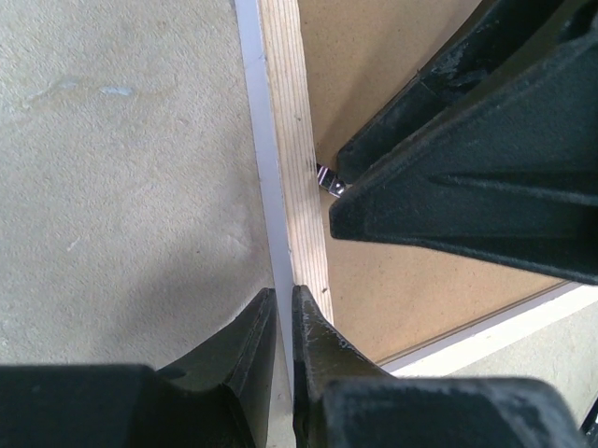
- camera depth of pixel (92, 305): 13.9 cm
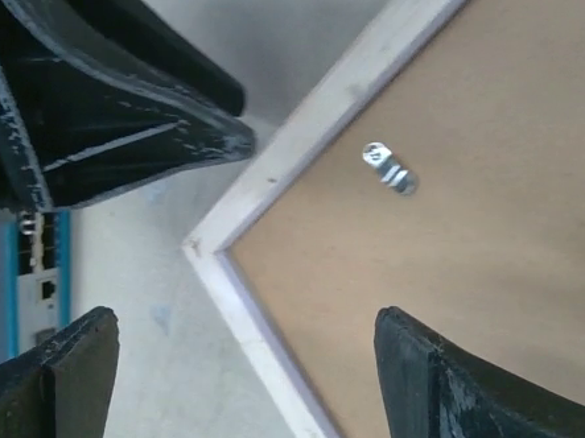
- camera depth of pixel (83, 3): 18.1 cm
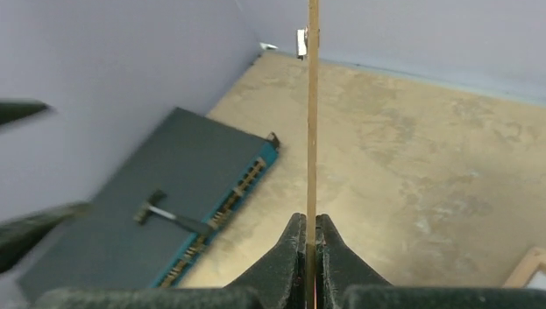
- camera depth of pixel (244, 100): 82.9 cm
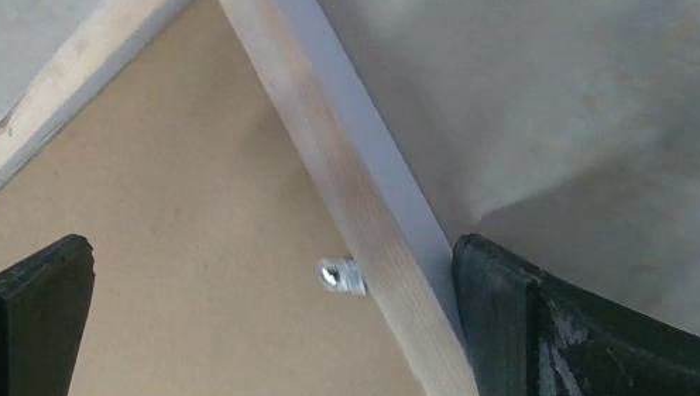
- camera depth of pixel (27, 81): 22.6 cm
